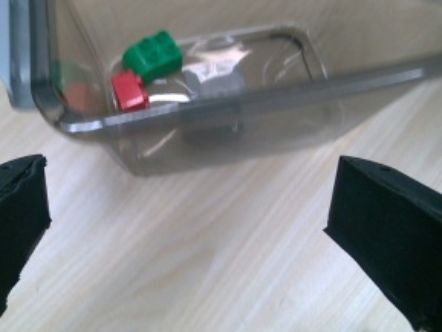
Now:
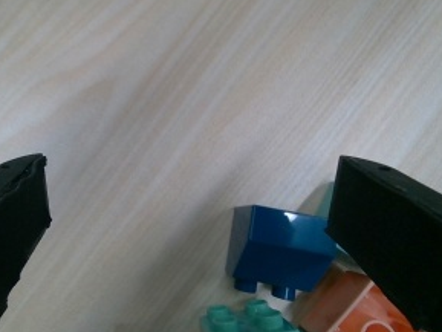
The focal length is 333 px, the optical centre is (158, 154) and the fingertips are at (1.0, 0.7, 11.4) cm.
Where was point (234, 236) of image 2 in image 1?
out of view
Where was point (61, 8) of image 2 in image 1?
[180, 195]
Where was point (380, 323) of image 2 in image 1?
out of view
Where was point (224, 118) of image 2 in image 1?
[289, 282]
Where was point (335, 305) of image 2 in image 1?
out of view
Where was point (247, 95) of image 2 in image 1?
[305, 266]
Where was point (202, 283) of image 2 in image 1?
out of view
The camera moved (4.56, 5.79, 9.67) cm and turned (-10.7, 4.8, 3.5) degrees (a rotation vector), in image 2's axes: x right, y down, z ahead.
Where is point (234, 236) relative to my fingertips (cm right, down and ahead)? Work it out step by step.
In image 1: out of view, so can't triangulate
Estimated depth ≈ 14.1 cm
Right of the camera = (x − centre x) × depth / focal length = (234 − 158) × 14.1 / 333 = 3.2 cm
Down from the camera = (y − centre y) × depth / focal length = (236 − 154) × 14.1 / 333 = 3.5 cm
From the fingertips = (right, down, depth) − fingertips = (3.2, 3.5, 14.1) − (1.0, 0.7, 11.4) = (2.2, 2.8, 2.7) cm
Is that point where the fingertips would close? no
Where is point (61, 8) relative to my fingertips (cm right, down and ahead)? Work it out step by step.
In image 1: (180, 195)
Lens distortion: small
With the camera's turn undone = (180, 195) rotated by (10.7, -4.8, -3.5) degrees = (153, 132)
Parallax in y = 132 − 8 = 124 px
Pixels from centre = 132 − 154 = -22 px
Depth = (focal length × move down − pixels from centre × move ahead) / parallax = (333 × 5.79 − (-22) × 9.67) / 124 = (1928.07 − (-212.74)) / 124 = 2140.81 / 124 = 17.3 cm
Right of the camera = (x − centre x) × depth / focal length = (61 − 158) × 17.3 / 333 = -5.0 cm
Down from the camera = (y − centre y) × depth / focal length = (8 − 154) × 17.3 / 333 = -7.6 cm
From the fingertips = (right, down, depth) − fingertips = (-5.0, -7.6, 17.3) − (1.0, 0.7, 11.4) = (-6.0, -8.3, 5.9) cm
Is that point where the fingertips would close? no
